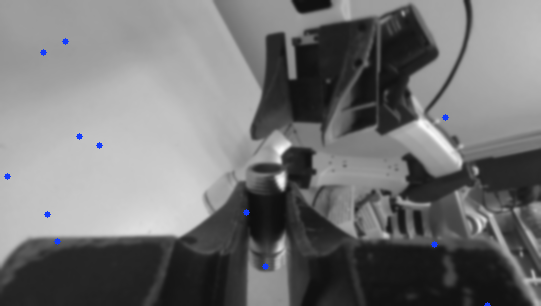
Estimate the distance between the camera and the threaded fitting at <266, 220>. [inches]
3.6
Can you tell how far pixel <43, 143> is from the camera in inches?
12.5
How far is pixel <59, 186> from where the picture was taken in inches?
12.6
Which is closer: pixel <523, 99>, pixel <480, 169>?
pixel <523, 99>
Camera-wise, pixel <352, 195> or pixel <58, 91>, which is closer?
pixel <58, 91>
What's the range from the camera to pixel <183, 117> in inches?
20.2
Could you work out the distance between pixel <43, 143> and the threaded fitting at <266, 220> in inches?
13.8
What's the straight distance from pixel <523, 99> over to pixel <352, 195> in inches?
20.0
